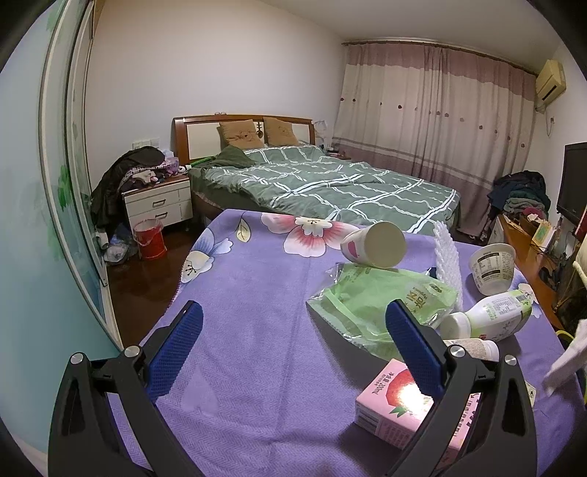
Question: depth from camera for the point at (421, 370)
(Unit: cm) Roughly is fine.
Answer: Around 7 centimetres.

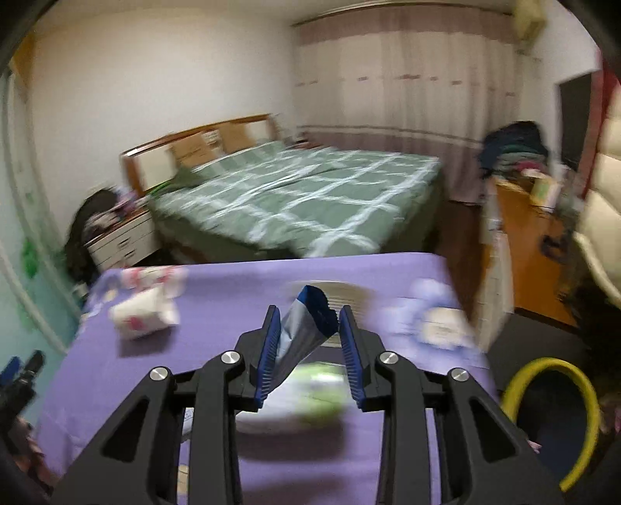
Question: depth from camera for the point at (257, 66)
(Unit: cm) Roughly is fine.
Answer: Around 227 centimetres.

